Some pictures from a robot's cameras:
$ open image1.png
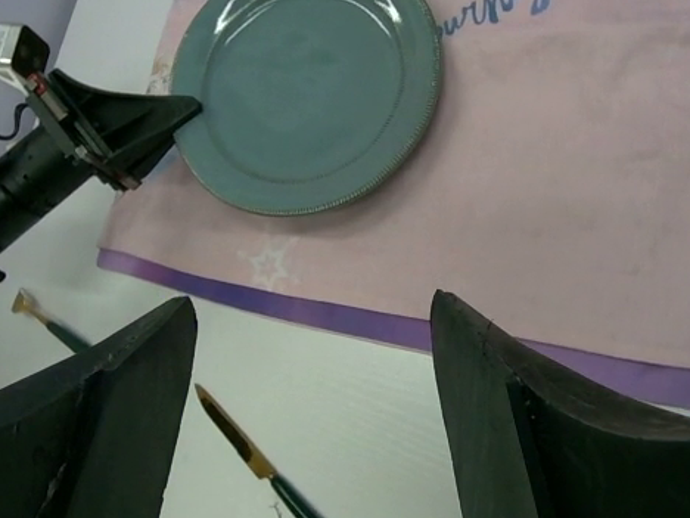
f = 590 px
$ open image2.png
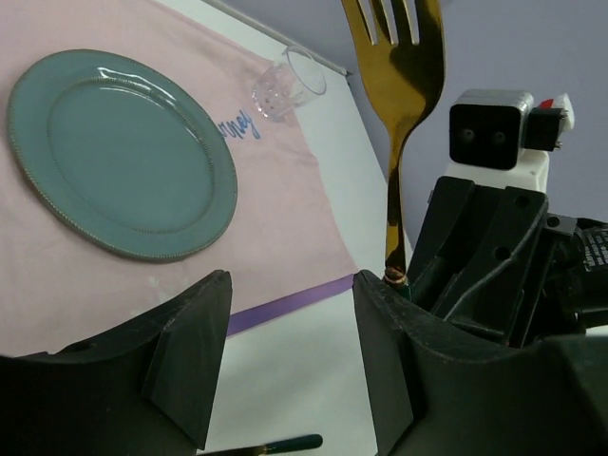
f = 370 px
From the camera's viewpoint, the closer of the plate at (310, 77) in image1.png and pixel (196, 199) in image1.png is the plate at (310, 77) in image1.png.
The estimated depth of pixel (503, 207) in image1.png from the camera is 0.381m.
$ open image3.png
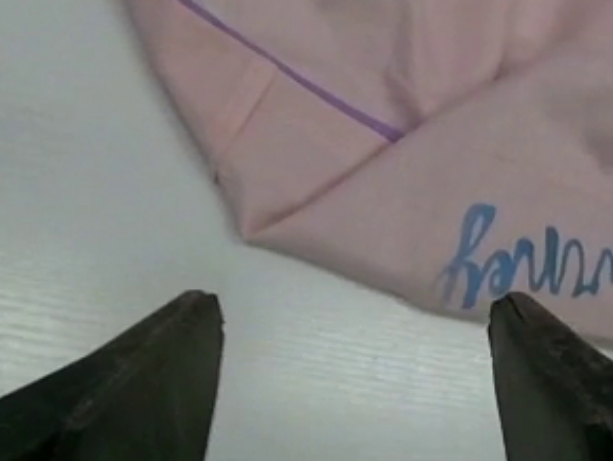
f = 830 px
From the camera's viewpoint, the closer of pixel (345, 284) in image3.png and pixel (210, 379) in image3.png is pixel (210, 379) in image3.png.
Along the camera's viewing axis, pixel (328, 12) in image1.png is 0.483m out.
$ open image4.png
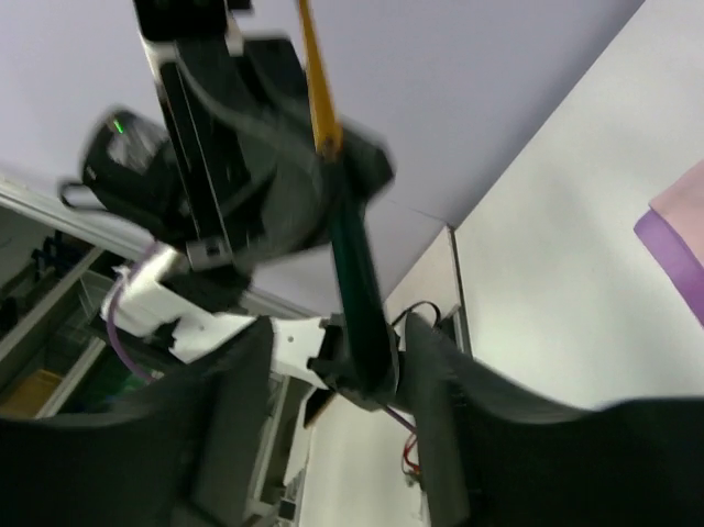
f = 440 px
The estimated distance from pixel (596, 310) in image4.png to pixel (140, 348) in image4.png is 0.451m.
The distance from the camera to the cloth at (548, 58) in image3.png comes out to 0.377m.
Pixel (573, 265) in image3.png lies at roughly 0.356m from the camera.
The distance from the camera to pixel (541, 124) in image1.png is 0.378m.
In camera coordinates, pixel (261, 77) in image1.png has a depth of 0.490m.
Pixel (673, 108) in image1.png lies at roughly 0.336m from the camera.
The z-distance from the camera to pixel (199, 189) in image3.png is 0.332m.
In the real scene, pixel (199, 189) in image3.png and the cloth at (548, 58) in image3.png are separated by 0.173m, point to point.
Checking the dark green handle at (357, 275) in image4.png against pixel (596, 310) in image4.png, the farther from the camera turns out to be pixel (596, 310) in image4.png.
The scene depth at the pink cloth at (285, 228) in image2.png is 0.505m.
